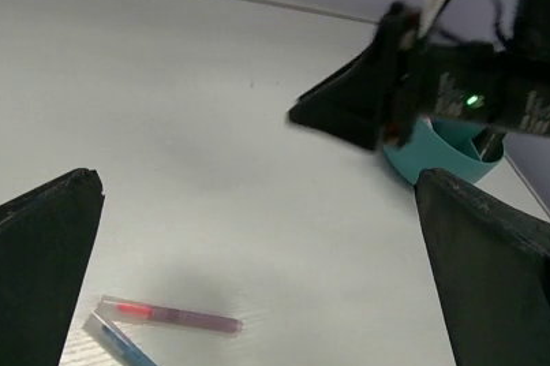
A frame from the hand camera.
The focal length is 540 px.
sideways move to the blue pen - Left: 4.9 inches.
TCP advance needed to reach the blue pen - 1.8 inches.
